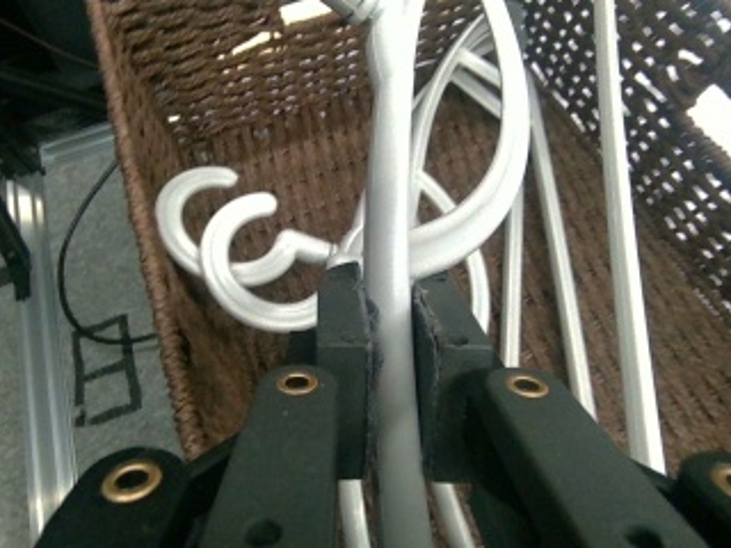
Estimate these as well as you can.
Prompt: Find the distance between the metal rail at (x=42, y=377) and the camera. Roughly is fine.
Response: approx. 37 inches

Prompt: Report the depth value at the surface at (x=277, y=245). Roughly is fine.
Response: approx. 9 inches

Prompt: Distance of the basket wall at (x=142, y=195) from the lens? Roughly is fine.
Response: approx. 7 inches

